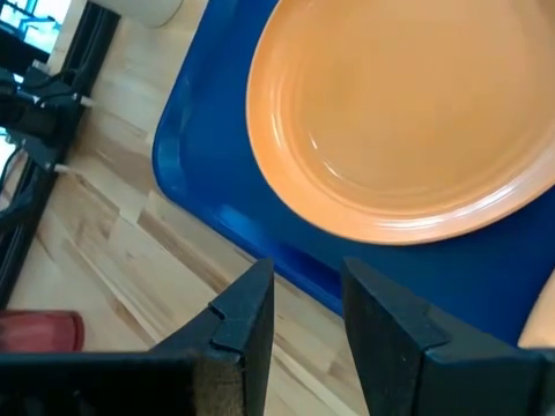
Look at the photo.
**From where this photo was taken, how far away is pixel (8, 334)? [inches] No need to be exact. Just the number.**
16

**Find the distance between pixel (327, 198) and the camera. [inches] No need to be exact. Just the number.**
11

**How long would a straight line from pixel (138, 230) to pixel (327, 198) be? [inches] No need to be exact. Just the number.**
10

